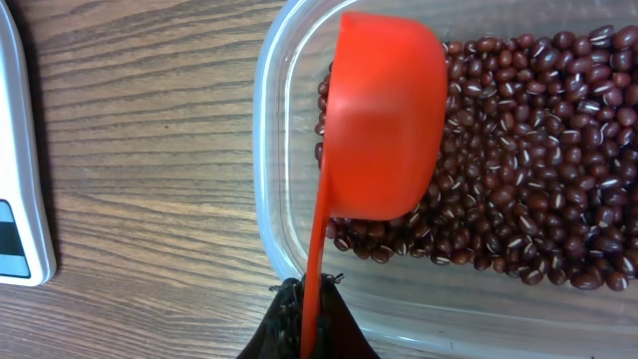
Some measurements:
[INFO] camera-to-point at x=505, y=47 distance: 5.1 inches
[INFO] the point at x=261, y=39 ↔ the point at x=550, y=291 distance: 7.6 inches
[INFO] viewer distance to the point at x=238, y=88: 7.0 inches
